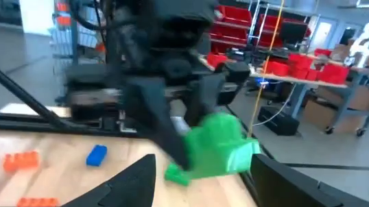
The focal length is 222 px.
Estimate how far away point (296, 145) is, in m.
2.70
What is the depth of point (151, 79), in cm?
18.5
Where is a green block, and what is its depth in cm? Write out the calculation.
Position in the image: (219, 147)
Edge pixels: (202, 120), (215, 176)
Apparent size = sqrt((215 - 202)**2 + (176 - 120)**2) = 57 px
Actual size ~ 4.0 cm
Distance from the camera = focal length * actual size / apparent size = 222 * 4.0 / 57 = 15.6 cm
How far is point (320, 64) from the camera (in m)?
2.67
